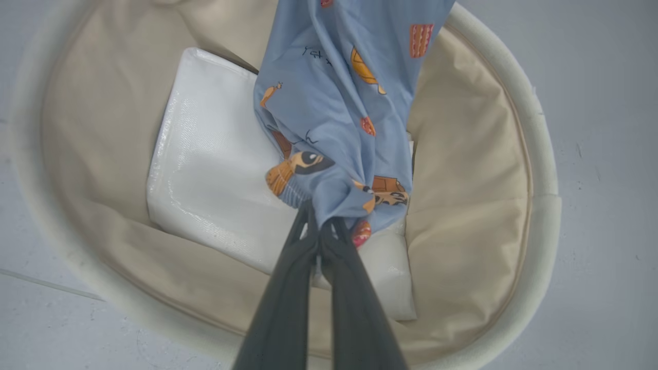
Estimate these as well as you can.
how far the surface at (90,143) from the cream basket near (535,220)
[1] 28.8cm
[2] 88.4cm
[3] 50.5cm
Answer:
1
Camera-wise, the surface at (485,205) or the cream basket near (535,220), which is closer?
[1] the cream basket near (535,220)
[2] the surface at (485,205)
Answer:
1
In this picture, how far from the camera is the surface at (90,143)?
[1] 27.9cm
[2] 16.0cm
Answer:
2
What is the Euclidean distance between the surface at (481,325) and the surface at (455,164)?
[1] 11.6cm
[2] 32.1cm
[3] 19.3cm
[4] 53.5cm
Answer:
1
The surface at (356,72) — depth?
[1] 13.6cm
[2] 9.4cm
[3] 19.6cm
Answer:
1
